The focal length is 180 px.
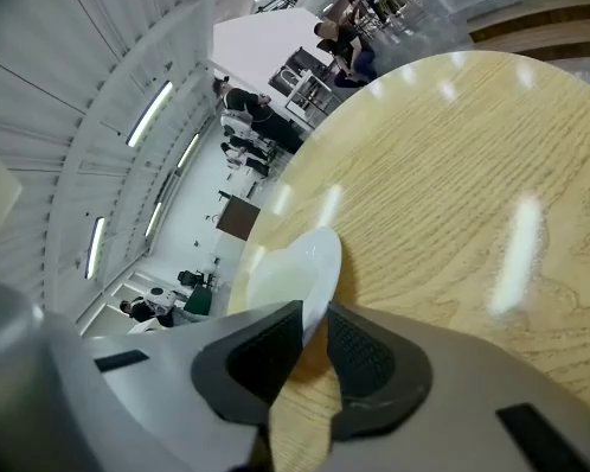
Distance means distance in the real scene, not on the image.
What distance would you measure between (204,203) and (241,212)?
3.482 metres

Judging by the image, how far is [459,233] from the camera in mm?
73

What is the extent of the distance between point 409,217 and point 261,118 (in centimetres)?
232.4

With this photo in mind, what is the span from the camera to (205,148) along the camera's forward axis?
4.514 meters

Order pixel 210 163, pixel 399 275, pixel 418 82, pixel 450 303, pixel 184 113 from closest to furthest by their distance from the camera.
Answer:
pixel 450 303, pixel 399 275, pixel 418 82, pixel 184 113, pixel 210 163

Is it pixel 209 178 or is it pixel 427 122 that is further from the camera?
pixel 209 178

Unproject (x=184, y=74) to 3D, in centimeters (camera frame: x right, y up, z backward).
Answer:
(-221.6, 296.2, -237.4)

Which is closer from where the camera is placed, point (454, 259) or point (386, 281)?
point (454, 259)

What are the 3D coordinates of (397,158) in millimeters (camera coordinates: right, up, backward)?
(87, 65, -129)

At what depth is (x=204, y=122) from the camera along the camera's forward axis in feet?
14.002

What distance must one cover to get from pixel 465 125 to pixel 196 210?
18.809ft

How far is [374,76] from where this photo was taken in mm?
1442

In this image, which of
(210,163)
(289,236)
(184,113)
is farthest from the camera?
(210,163)

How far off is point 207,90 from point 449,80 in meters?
5.195

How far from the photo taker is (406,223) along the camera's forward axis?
0.104 m

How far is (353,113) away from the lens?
0.756ft

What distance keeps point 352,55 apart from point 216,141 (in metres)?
4.343

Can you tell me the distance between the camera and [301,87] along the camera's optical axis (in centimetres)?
210.5

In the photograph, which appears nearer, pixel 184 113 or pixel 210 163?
pixel 184 113

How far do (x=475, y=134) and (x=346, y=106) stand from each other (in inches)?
10.00

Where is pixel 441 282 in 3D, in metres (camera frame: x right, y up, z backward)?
(0.074, -0.026, -0.074)

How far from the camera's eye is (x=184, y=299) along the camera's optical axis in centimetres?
516.1

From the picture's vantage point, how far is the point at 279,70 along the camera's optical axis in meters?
2.805
